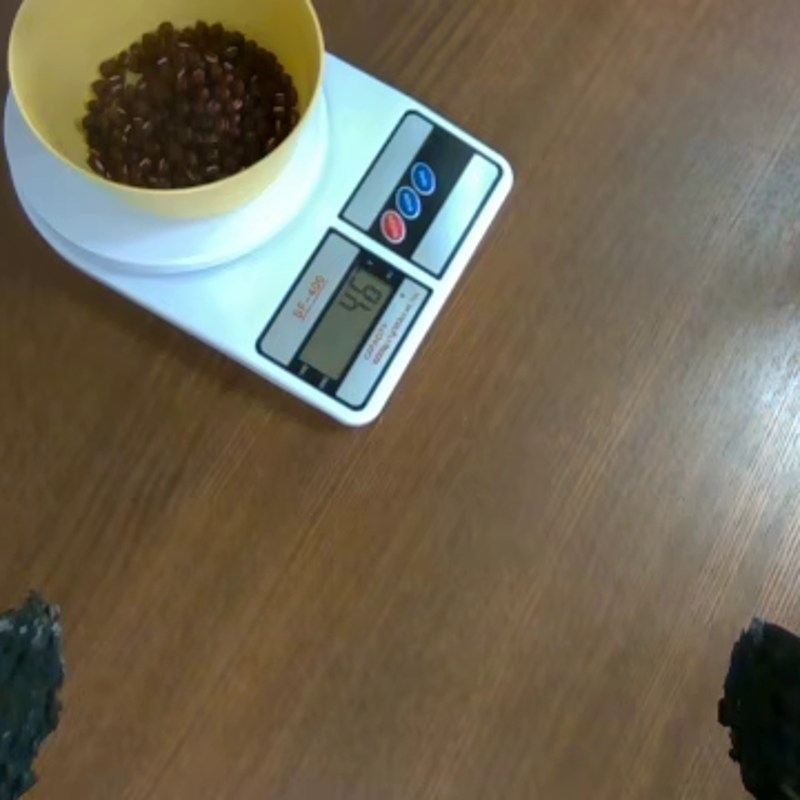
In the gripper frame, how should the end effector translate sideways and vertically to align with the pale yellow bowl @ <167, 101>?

0.103 m to the left, 0.052 m up.

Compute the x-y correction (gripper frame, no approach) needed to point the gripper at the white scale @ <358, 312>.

0.021 m to the left, 0.036 m down.

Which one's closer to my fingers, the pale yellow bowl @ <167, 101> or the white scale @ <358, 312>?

The white scale.

